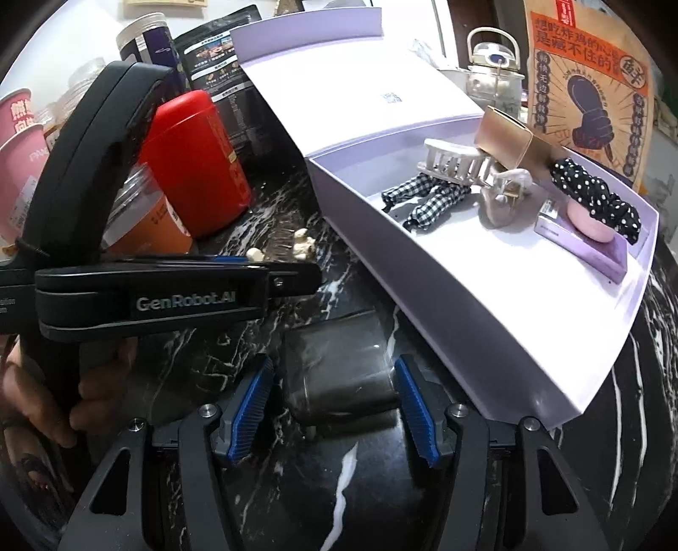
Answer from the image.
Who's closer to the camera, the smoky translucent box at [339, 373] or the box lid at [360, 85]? The smoky translucent box.
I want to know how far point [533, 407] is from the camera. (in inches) Around 2.4 in.
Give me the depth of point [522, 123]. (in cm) Around 11.6 cm.
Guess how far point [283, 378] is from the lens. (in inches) Around 3.9 in.
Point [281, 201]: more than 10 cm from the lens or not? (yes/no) Yes.
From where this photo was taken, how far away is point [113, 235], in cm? Around 15.6 cm.
